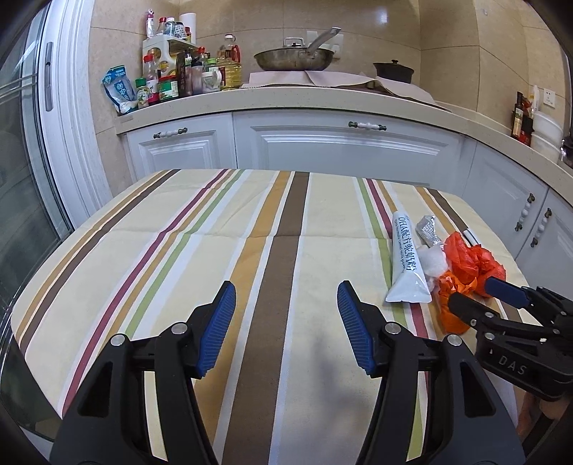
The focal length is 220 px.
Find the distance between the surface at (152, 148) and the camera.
58.4 centimetres

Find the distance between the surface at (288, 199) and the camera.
34.7 centimetres

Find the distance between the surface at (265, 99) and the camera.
51.8 centimetres

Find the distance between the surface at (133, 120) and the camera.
51.3 centimetres

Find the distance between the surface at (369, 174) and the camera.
65.9 centimetres

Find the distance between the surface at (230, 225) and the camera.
28.8 centimetres

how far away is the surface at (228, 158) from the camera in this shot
62.8 centimetres

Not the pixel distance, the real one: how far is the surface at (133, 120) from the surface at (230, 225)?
58.9 centimetres

